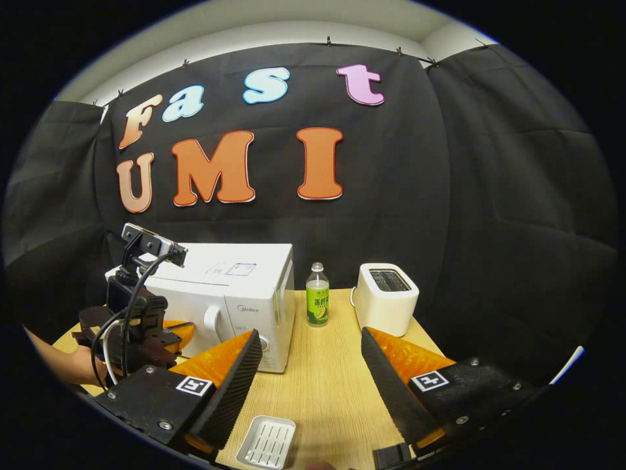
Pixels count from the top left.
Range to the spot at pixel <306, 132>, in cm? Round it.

roughly 67 centimetres

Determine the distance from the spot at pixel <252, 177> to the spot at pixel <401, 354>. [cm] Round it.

roughly 74 centimetres

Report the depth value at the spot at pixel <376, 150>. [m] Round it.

roughly 0.69 metres

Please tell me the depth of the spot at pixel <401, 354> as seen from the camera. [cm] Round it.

roughly 10 centimetres

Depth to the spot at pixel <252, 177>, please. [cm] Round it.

roughly 71 centimetres

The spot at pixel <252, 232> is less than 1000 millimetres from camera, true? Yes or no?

yes

